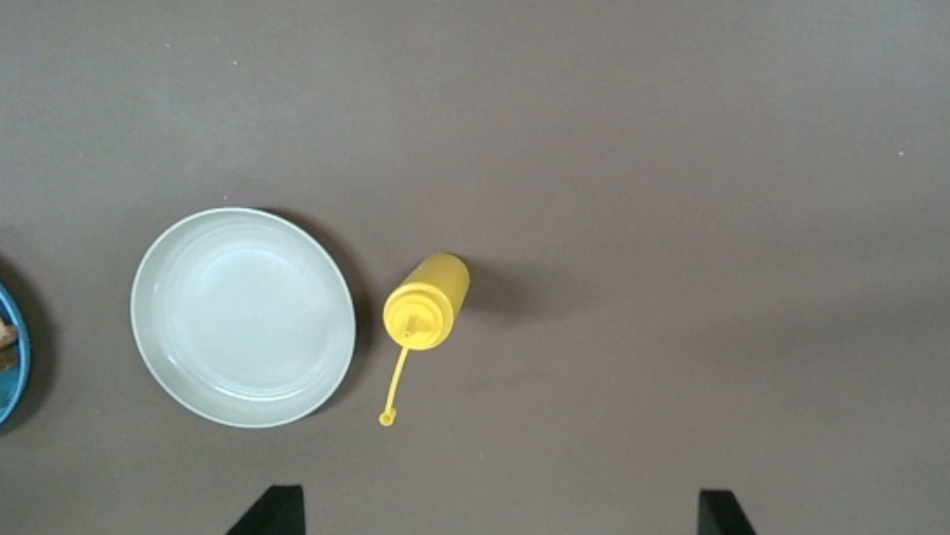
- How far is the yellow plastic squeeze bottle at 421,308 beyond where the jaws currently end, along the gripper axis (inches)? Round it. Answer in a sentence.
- The yellow plastic squeeze bottle at 421,308 lies ahead of the gripper tips, along the gripper axis, by 11 in.
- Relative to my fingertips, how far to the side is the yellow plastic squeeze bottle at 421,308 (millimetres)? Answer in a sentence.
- The left/right gap between the gripper fingers and the yellow plastic squeeze bottle at 421,308 measures 73 mm left.
